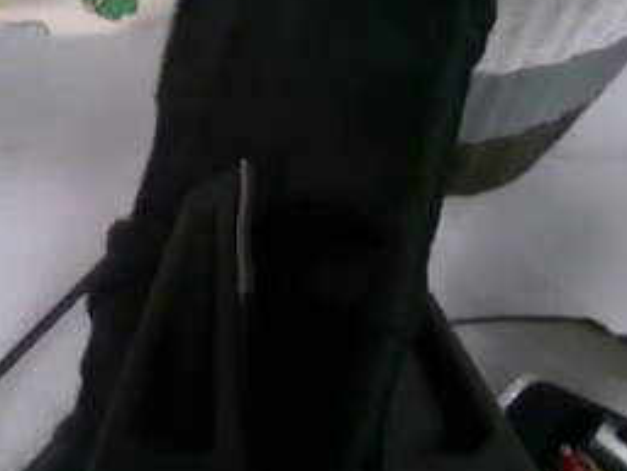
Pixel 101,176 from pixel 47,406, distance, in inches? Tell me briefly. The distance from pixel 101,176 to pixel 47,406 is 14.5 in.
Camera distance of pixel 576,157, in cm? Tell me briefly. Looking through the camera, pixel 576,157 is about 124.7 cm away.
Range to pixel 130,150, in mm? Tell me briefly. Measured from the camera, pixel 130,150 is 1258 mm away.
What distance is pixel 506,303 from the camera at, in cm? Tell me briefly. Pixel 506,303 has a depth from the camera of 116.2 cm.
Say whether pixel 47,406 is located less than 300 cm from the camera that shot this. yep
